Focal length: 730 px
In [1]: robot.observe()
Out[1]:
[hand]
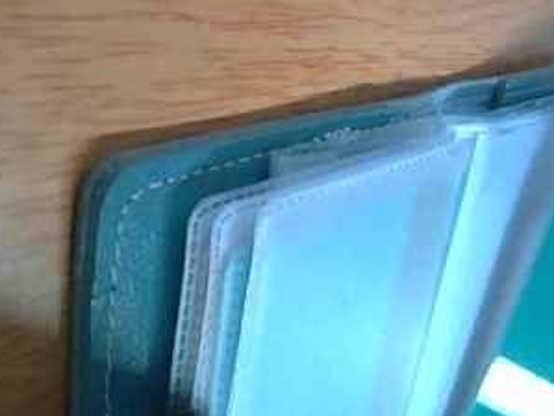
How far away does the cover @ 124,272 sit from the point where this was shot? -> approx. 7.8 cm
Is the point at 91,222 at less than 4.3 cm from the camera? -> no
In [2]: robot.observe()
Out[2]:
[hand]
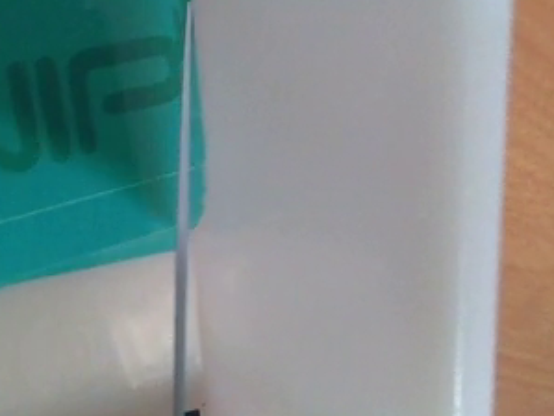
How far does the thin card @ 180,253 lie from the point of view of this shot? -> approx. 16.3 cm
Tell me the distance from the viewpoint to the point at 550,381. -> approx. 28.6 cm
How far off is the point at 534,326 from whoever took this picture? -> approx. 27.1 cm
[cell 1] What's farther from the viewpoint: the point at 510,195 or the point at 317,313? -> the point at 510,195
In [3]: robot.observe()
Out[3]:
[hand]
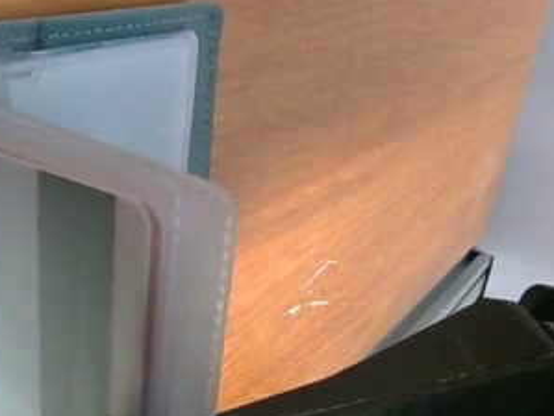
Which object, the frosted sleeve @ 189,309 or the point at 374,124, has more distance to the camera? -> the point at 374,124
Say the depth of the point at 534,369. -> approx. 14.1 cm
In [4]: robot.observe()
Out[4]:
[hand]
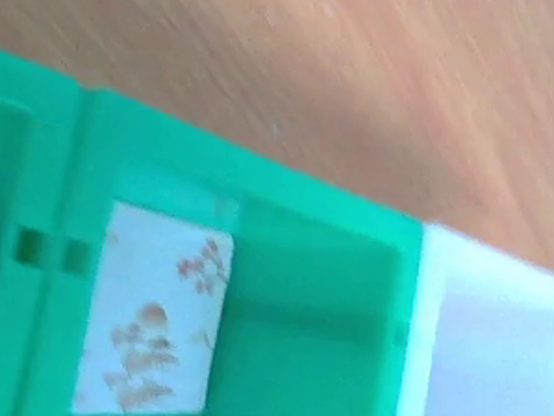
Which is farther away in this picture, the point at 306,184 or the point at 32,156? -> the point at 306,184
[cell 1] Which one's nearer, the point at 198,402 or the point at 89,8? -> the point at 89,8
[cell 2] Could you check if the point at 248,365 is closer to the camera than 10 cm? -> no
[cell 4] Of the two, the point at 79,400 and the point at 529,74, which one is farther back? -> the point at 529,74
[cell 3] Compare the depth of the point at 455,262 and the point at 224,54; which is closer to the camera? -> the point at 224,54
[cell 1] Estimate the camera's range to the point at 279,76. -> approx. 9.7 cm
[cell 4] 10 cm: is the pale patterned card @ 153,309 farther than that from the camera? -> yes
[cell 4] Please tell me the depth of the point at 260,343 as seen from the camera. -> approx. 24.7 cm
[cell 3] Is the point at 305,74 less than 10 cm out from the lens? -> no
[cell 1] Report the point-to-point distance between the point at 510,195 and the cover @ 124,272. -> approx. 10.0 cm
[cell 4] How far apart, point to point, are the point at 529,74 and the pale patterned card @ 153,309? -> approx. 29.1 cm
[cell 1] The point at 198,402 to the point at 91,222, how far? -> approx. 2.8 cm
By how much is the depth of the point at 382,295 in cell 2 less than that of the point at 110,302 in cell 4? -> 9.9 cm
